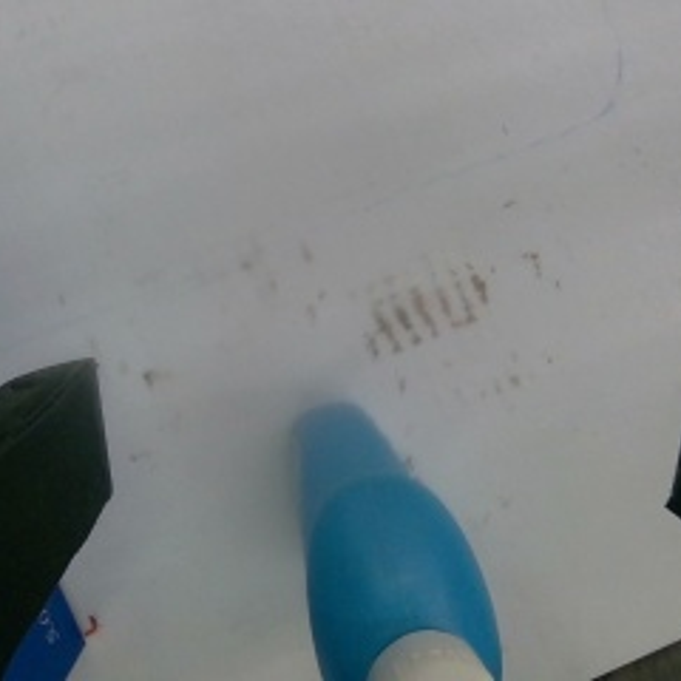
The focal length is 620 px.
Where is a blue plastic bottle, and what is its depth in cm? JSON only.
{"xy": [395, 585], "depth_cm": 16.8}
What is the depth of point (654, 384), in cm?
34.6
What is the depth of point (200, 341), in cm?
31.8
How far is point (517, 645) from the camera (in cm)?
34.9
